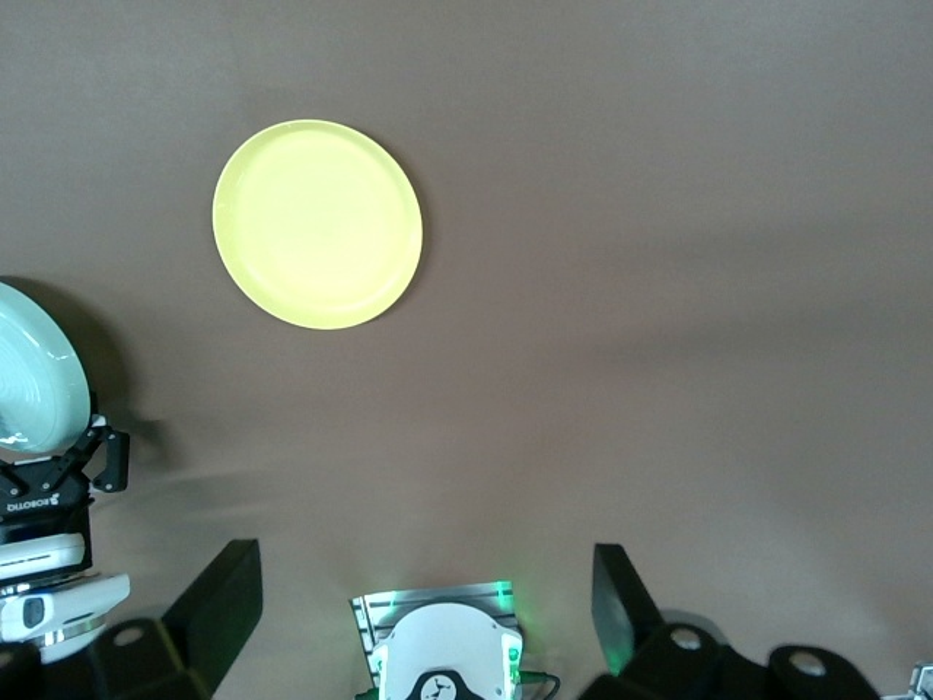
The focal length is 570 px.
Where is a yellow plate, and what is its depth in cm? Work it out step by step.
Location: (315, 207)
Edge pixels: (240, 147), (393, 301)
Apparent span = √((393 - 240)² + (301 - 147)²) = 217 px
True span ≈ 18.4 cm
Distance = focal length · true span / apparent span = 570 · 18.4 / 217 = 48.3 cm
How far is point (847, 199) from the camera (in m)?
0.513
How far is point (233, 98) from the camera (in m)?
0.472
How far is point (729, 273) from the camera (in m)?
0.538
